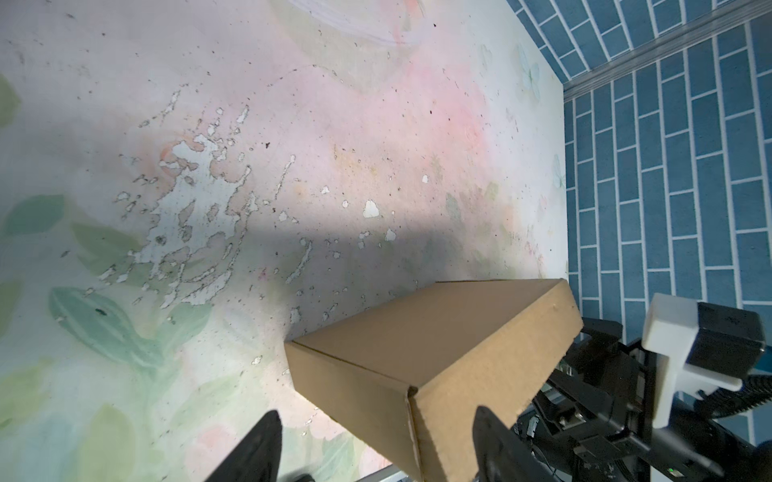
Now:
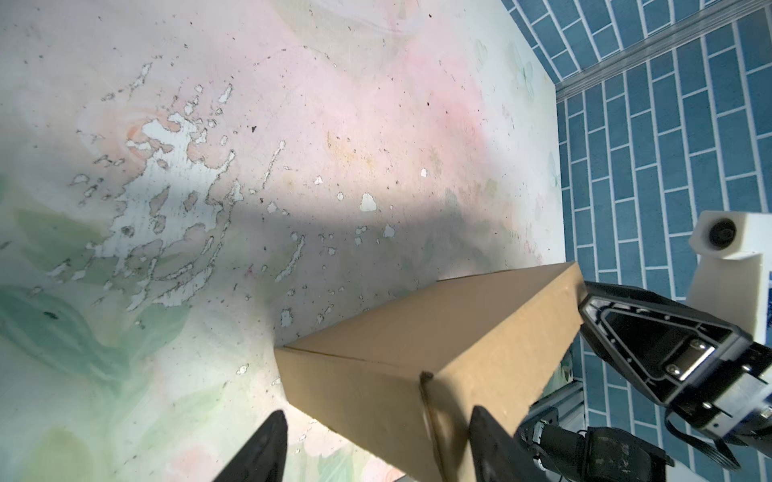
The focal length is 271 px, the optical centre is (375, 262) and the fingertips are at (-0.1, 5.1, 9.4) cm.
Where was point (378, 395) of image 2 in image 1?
[372, 398]
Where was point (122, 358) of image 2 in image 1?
[157, 348]
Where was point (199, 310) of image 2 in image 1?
[220, 308]
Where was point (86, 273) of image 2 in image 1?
[128, 276]
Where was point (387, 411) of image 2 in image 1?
[379, 412]
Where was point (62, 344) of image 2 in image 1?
[109, 336]
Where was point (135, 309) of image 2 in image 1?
[167, 306]
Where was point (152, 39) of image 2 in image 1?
[180, 69]
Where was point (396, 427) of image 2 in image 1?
[386, 427]
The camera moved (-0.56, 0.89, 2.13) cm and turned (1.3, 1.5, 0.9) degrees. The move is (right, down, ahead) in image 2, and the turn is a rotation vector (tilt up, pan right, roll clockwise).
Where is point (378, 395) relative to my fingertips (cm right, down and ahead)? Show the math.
Same point in image 1: (372, 398)
Lens distortion: small
With the camera's turn undone = (372, 398) rotated by (-1.3, -1.5, -0.9) degrees = (367, 406)
Shift in x = 367 - 378 = -11 px
Pixels from centre = 367 - 375 = -8 px
Depth = (focal length × move right - pixels from centre × move ahead) / shift = (271 × (-0.56) - (-8) × 2.13) / (-11) = (-151.76 - (-17.04)) / (-11) = -134.72 / (-11) = 12.2 cm
Right of the camera ≈ 0.1 cm
Down from the camera ≈ 5.6 cm
From the fingertips = (right, down, depth) - fingertips = (0.1, 5.6, 12.2) - (-0.1, 5.1, 9.4) = (0.2, 0.5, 2.8) cm
Between the fingers? no
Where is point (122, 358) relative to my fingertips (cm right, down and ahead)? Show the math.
Same point in image 1: (157, 348)
Lens distortion: small
With the camera's turn undone = (157, 348) rotated by (-1.3, -1.5, -0.9) degrees = (145, 360)
Shift in x = 145 - 122 = 23 px
Pixels from centre = 145 - 375 = -230 px
Depth = (focal length × move right - pixels from centre × move ahead) / shift = (271 × (-0.56) - (-230) × 2.13) / 23 = (-151.76 - (-489.9)) / 23 = 338.14 / 23 = 14.7 cm
Right of the camera ≈ -13.8 cm
Down from the camera ≈ 4.8 cm
From the fingertips = (right, down, depth) - fingertips = (-13.8, 4.8, 14.7) - (-0.1, 5.1, 9.4) = (-13.7, -0.3, 5.3) cm
Between the fingers? no
